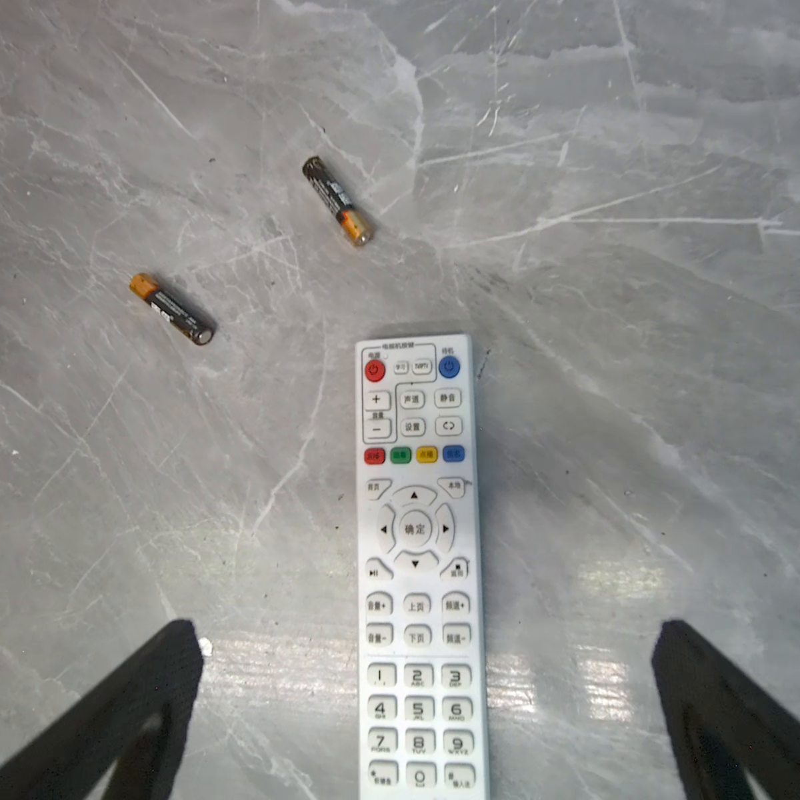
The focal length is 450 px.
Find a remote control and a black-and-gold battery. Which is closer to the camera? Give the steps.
Remote control: at (423, 701), depth ≈ 16.6 cm
Black-and-gold battery: at (317, 173), depth ≈ 20.1 cm
Comparison: 16.6 < 20.1
Answer: remote control
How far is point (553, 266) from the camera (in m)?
0.196
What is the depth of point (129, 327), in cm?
21.6
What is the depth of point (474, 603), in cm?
16.9
